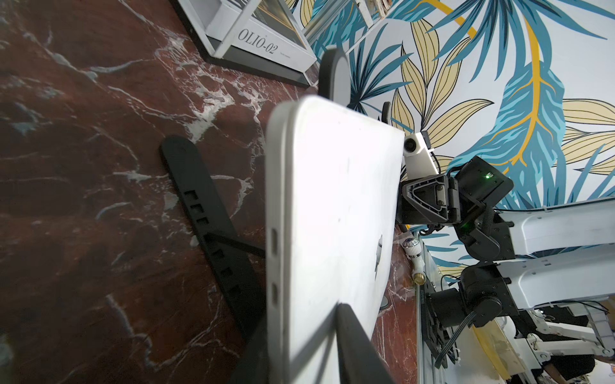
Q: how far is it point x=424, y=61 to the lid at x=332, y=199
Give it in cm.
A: 73.6cm
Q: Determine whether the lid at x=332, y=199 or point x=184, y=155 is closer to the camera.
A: the lid at x=332, y=199
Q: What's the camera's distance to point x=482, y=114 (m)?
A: 0.595m
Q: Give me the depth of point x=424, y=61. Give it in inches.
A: 24.6in
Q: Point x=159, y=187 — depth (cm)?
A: 15.1cm
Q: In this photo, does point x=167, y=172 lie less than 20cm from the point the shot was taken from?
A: yep
